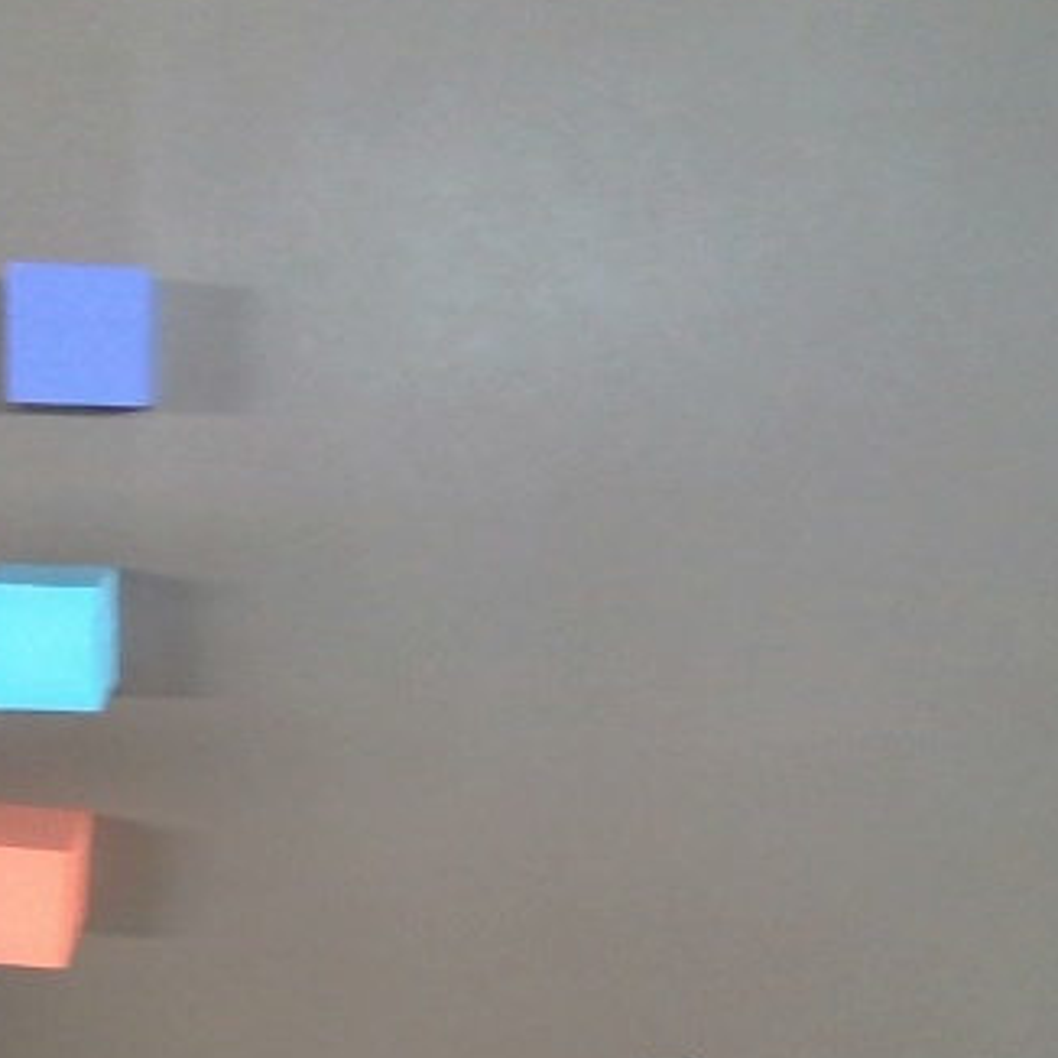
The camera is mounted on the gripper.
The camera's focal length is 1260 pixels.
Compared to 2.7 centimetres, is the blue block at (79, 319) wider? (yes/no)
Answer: yes
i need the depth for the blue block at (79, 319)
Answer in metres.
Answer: 0.541
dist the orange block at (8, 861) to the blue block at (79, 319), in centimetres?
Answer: 25.3
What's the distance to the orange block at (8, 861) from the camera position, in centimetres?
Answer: 59.3
